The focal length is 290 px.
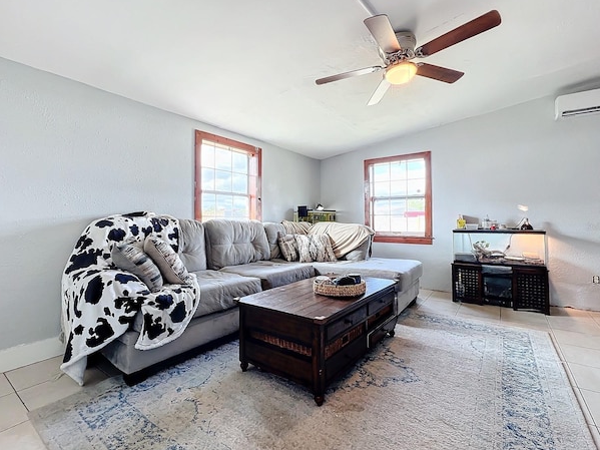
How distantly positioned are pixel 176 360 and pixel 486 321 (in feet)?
10.1

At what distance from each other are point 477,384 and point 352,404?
87 cm

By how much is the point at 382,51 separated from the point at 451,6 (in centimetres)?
56

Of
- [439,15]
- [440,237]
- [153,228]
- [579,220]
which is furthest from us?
[440,237]

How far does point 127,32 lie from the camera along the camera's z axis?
6.67 ft

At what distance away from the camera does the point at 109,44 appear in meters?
2.14

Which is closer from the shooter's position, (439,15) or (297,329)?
(297,329)

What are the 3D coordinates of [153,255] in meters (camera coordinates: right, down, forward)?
(-1.16, 0.24, 2.30)

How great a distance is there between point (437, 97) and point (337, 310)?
302 centimetres

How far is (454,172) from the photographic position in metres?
4.41

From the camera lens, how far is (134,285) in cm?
197

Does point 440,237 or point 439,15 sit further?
point 440,237

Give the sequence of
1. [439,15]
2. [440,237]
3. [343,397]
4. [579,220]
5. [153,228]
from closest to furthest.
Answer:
[343,397]
[439,15]
[153,228]
[579,220]
[440,237]

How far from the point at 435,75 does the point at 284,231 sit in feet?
9.00

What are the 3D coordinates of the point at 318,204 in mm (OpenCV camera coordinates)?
(361, -395, 5721)

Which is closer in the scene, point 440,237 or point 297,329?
point 297,329

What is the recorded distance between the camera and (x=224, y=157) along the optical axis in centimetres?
404

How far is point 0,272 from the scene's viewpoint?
2.17 meters

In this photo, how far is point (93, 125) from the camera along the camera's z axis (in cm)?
266

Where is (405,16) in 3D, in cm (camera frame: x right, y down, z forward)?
(80, -157, 217)

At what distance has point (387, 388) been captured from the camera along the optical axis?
5.93 feet

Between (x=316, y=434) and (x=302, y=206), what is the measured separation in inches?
157

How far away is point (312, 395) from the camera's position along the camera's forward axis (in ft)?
5.70
